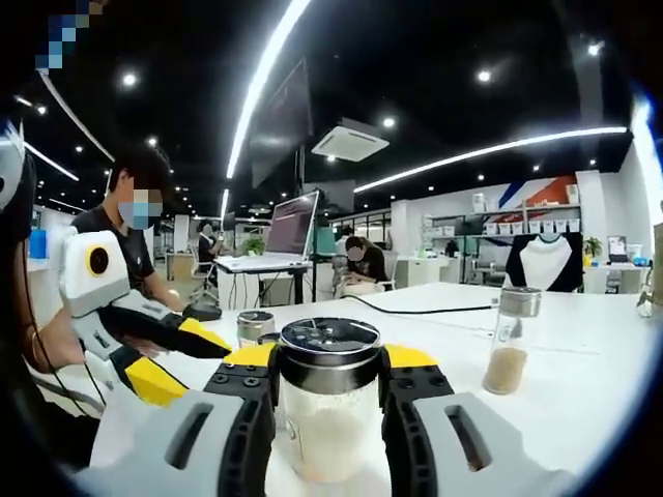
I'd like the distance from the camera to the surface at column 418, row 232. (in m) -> Its depth is about 5.306 meters.
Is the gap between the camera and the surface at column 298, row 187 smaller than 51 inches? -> yes
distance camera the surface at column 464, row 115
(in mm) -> Around 2374 millimeters.
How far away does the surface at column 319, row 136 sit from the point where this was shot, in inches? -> The camera is 126.6 inches from the surface at column 319, row 136.
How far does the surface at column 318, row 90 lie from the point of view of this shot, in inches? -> Roughly 90.1 inches from the viewpoint.
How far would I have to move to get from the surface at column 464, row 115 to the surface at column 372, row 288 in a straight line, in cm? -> 292.1 centimeters or so.
